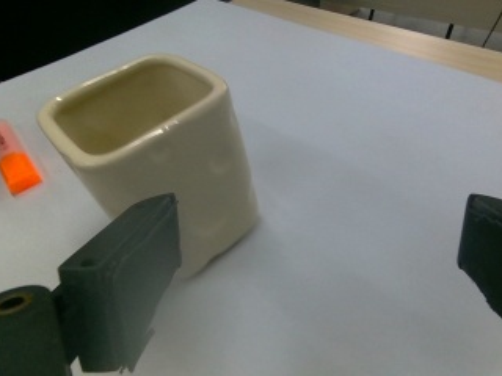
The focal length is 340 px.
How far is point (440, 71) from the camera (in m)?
0.353
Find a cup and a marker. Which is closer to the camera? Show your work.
Cup: at (181, 152), depth ≈ 15.8 cm
Marker: at (18, 168), depth ≈ 29.6 cm
Compare the depths: 15.8 < 29.6
Closer: cup
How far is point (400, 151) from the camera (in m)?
0.278
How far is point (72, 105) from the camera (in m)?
0.184
